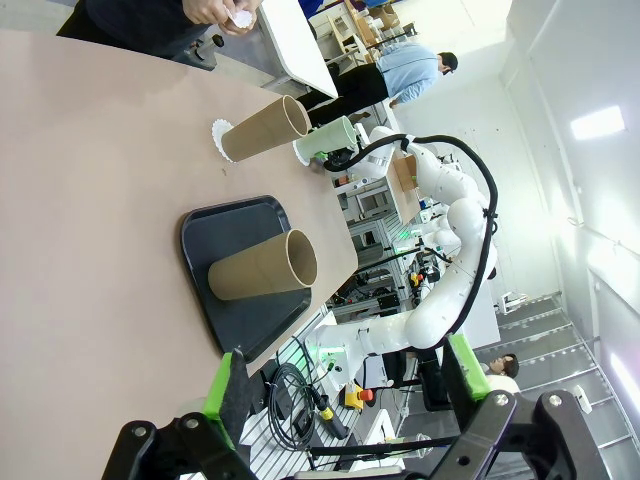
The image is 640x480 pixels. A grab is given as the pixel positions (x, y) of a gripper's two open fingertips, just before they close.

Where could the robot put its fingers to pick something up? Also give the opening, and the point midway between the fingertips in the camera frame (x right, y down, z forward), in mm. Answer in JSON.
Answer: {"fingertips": [[265, 236], [284, 297]], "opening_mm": 89, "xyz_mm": [-63, 32, 501]}

